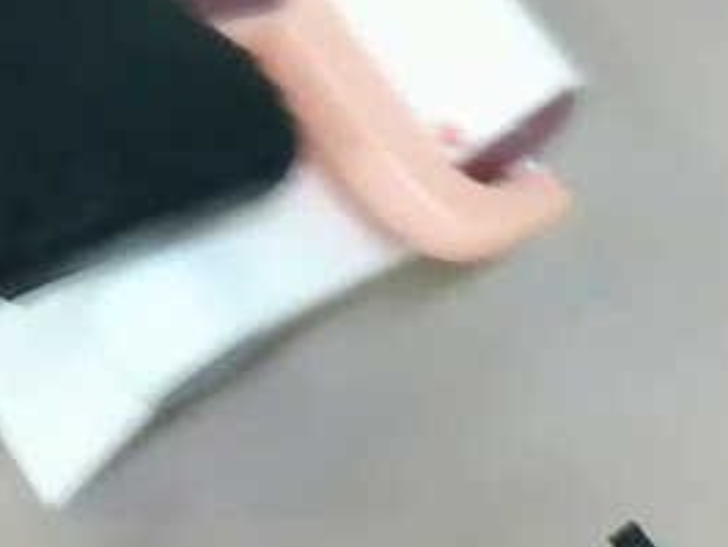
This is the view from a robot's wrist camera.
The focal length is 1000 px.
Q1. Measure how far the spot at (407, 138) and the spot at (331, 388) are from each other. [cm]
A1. ~7.8 cm

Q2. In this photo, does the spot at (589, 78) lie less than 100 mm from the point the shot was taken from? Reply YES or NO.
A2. NO

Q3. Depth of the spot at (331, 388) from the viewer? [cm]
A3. ~24.4 cm

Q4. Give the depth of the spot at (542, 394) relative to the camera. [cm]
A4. ~24.4 cm

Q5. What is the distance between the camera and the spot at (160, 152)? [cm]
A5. ~14.2 cm

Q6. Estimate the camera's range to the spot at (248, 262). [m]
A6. ~0.166 m

